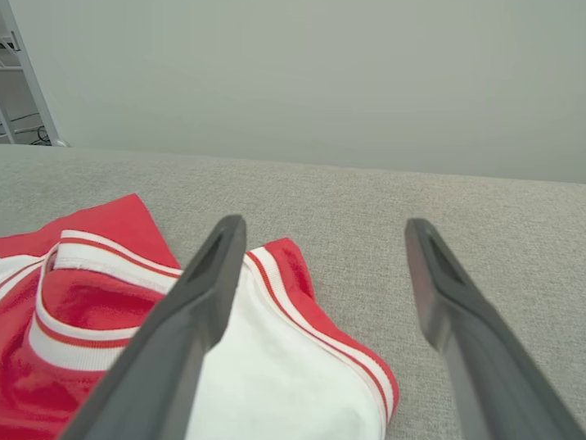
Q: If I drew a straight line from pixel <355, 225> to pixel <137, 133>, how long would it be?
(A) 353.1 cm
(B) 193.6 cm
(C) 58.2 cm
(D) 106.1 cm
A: (C)
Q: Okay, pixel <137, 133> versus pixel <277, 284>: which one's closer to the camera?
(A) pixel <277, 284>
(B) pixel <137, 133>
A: (A)
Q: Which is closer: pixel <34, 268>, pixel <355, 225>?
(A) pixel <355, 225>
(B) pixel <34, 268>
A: (B)
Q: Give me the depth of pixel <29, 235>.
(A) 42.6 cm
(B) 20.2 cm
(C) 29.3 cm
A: (C)
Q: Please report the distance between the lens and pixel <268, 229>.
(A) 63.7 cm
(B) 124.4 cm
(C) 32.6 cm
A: (C)
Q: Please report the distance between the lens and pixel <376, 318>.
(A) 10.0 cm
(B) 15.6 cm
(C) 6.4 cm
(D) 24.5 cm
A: (D)
